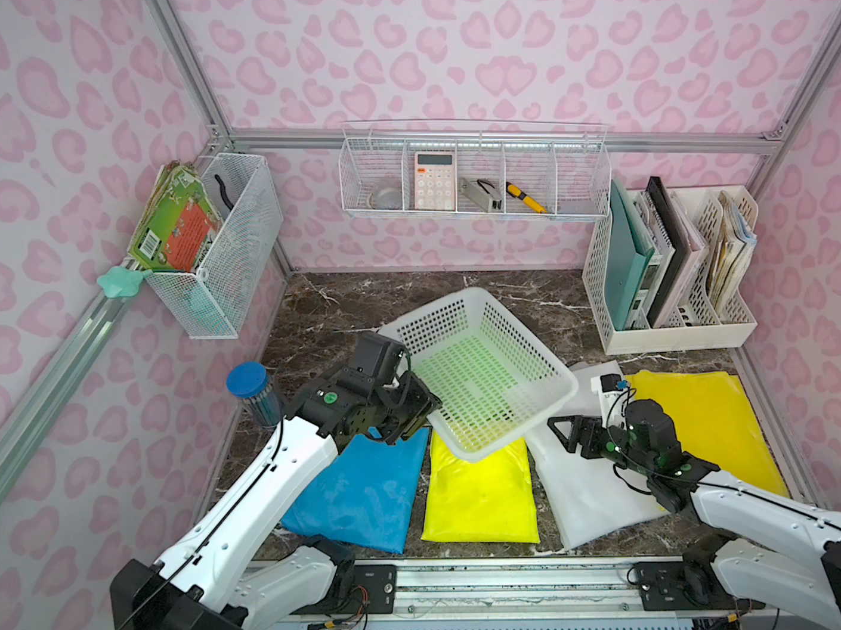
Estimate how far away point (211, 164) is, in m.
0.880
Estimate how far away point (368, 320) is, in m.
1.131
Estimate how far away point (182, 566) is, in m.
0.399
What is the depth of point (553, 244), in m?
1.209
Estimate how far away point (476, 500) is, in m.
0.811
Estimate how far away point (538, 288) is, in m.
1.190
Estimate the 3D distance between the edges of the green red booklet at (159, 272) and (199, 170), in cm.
18.4
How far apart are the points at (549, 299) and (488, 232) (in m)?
0.239
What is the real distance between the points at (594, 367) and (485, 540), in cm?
42.8
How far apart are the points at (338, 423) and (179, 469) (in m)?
0.563
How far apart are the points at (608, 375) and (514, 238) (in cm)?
53.5
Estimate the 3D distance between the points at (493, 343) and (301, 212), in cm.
59.5
